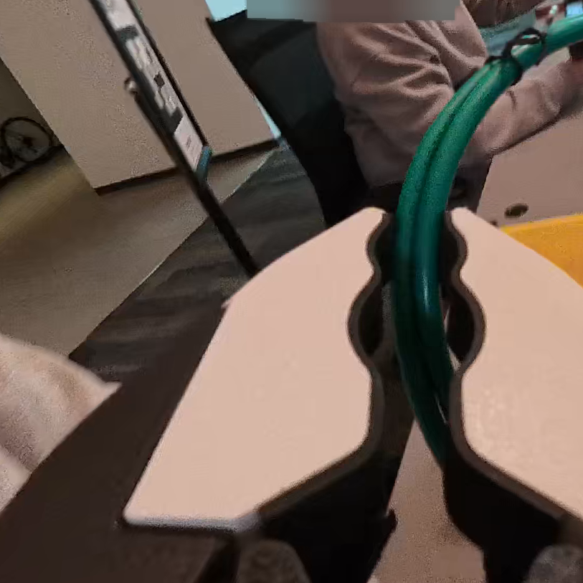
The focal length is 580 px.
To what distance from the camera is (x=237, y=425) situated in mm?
80

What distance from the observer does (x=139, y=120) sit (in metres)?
4.807

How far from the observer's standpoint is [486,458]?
0.070 metres

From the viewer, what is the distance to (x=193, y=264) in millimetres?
3242

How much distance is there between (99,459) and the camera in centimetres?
7.9

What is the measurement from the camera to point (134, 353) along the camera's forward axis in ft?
8.872

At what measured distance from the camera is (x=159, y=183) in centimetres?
502.9

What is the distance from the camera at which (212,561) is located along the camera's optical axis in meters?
0.067

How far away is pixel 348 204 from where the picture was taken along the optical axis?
1.221 meters

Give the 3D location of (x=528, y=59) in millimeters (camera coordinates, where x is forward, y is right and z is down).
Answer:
(130, 59, -58)
